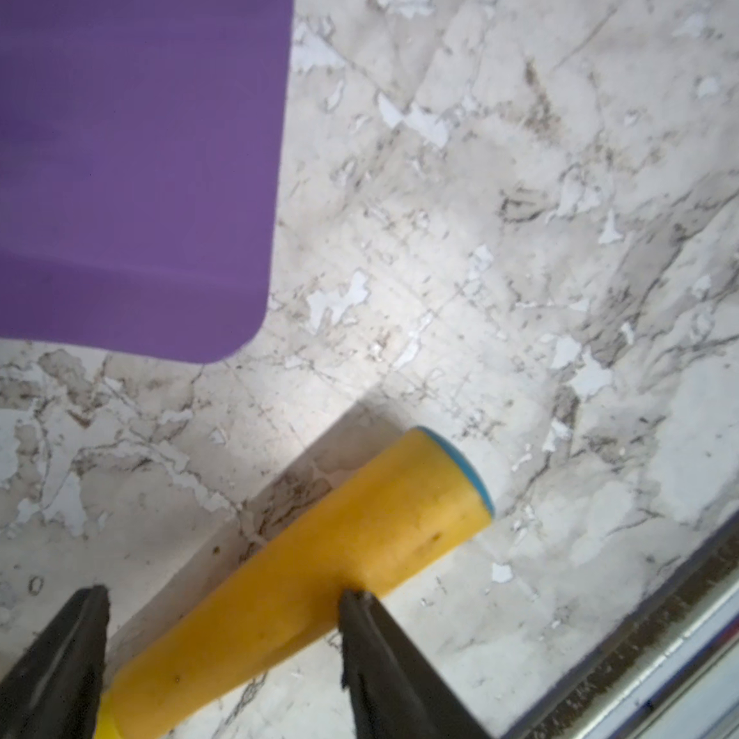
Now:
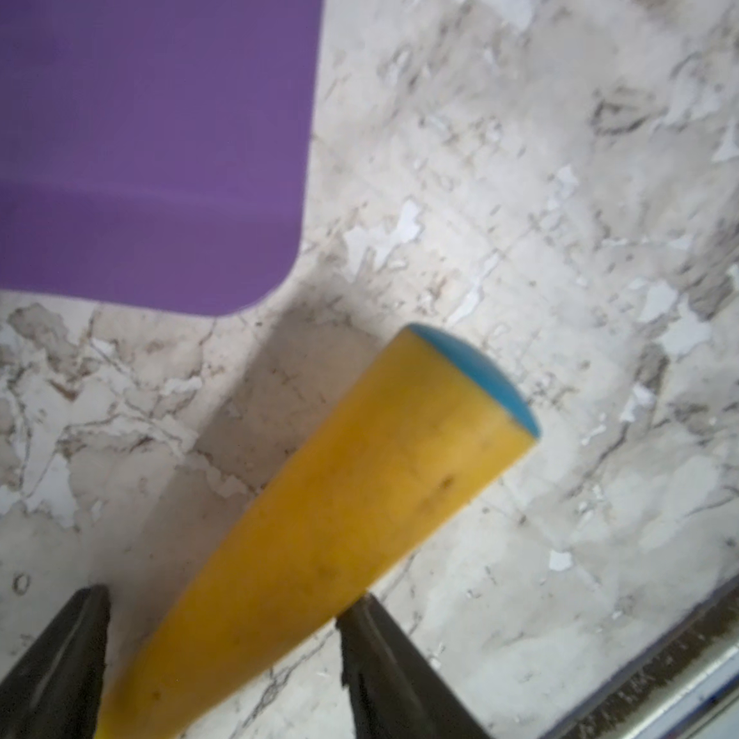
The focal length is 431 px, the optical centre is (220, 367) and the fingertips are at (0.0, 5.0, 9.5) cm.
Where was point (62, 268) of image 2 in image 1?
[81, 323]
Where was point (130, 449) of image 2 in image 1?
[132, 468]
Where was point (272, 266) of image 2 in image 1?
[249, 322]
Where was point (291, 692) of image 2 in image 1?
[268, 691]
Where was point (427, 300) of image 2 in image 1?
[376, 349]
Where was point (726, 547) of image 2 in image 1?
[647, 563]
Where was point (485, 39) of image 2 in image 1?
[412, 153]
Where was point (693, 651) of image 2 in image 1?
[628, 660]
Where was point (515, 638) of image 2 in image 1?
[467, 645]
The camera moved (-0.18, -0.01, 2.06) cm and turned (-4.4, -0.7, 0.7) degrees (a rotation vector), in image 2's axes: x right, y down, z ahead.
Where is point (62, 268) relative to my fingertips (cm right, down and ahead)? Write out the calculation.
In image 1: (81, 323)
Lens distortion: small
Without the rotation = (81, 323) rotated by (4.4, 0.7, -0.7) degrees = (85, 291)
Shift in x = 85 - 62 = 23 px
Pixels from centre = 85 - 220 = -135 px
Depth = (focal length * move right - pixels from centre * move ahead) / shift = (431 * (-0.18) - (-135) * 2.06) / 23 = (-77.58 - (-278.1)) / 23 = 200.52 / 23 = 8.7 cm
Right of the camera = (x - centre x) * depth / focal length = (62 - 220) * 8.7 / 431 = -3.2 cm
Down from the camera = (y - centre y) * depth / focal length = (268 - 367) * 8.7 / 431 = -2.0 cm
From the fingertips = (right, down, depth) - fingertips = (-3.2, -2.0, 8.7) - (0.0, 5.0, 9.5) = (-3.2, -7.0, -0.8) cm
Is that point where the fingertips would close? no
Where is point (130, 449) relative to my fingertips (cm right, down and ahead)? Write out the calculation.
In image 1: (132, 468)
Lens distortion: small
Without the rotation = (132, 468) rotated by (4.4, 0.7, -0.7) degrees = (140, 434)
Shift in y = 434 - 449 = -15 px
Pixels from centre = 434 - 367 = 67 px
Depth = (focal length * move down - pixels from centre * move ahead) / shift = (431 * (-0.01) - 67 * 2.06) / (-15) = (-4.31 - 138.02) / (-15) = -142.33 / (-15) = 9.5 cm
Right of the camera = (x - centre x) * depth / focal length = (130 - 220) * 9.5 / 431 = -2.0 cm
Down from the camera = (y - centre y) * depth / focal length = (449 - 367) * 9.5 / 431 = 1.8 cm
From the fingertips = (right, down, depth) - fingertips = (-2.0, 1.8, 9.5) - (0.0, 5.0, 9.5) = (-2.0, -3.2, 0.0) cm
Is that point where the fingertips would close? no
